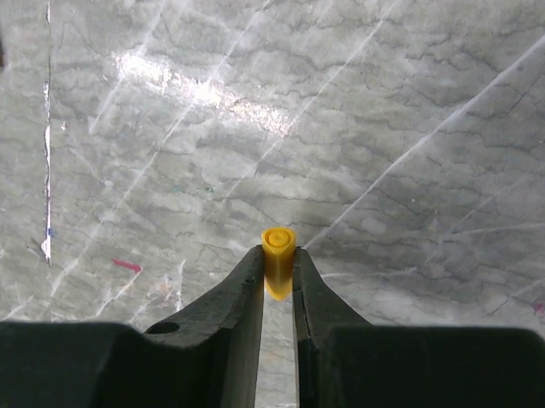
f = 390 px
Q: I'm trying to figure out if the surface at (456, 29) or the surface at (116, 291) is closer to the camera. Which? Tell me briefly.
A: the surface at (456, 29)
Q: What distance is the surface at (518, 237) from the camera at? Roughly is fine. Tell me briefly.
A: About 14 cm from the camera.
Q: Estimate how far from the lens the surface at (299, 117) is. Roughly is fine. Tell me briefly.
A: Its depth is about 15 cm.
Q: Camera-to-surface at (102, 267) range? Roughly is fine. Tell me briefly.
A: Roughly 21 cm from the viewpoint.
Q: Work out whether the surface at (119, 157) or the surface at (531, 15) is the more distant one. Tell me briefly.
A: Farther: the surface at (119, 157)
